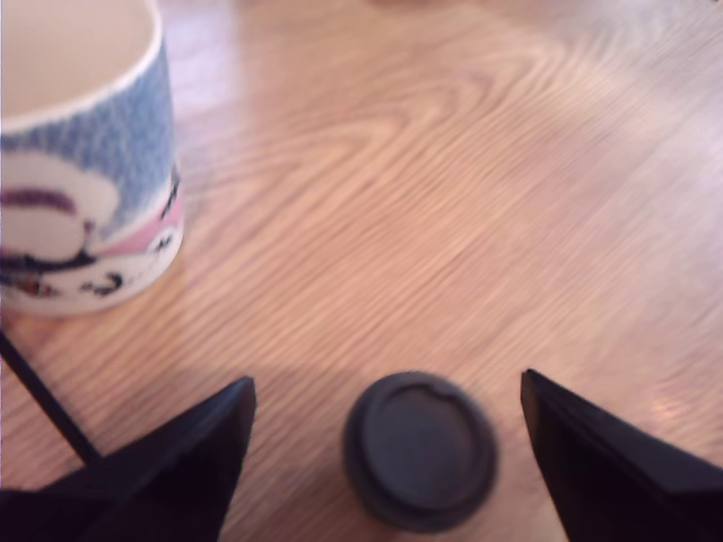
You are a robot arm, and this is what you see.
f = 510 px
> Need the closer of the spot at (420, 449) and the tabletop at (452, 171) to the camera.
Should be the spot at (420, 449).
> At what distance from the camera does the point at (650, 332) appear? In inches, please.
Around 7.8 inches.
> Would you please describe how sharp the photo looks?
Rather soft and blurry.
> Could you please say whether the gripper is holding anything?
The gripper doesn't appear to be holding anything; its jaws are open, with a dark round object between them.
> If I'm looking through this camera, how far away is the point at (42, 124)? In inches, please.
Close to 4.3 inches.
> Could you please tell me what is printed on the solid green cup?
The cup isn't green; it's blue, white and pink.
